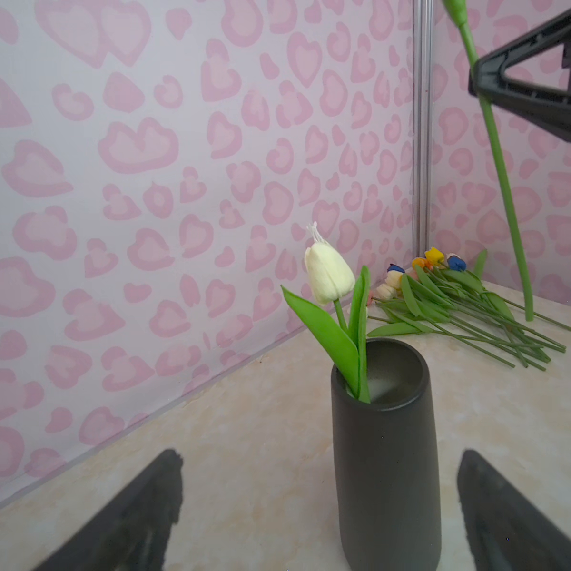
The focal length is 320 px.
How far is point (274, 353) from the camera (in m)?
0.610
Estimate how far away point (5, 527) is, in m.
0.393
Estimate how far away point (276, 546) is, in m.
0.335
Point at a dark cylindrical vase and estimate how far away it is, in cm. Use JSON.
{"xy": [386, 458], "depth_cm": 21.8}
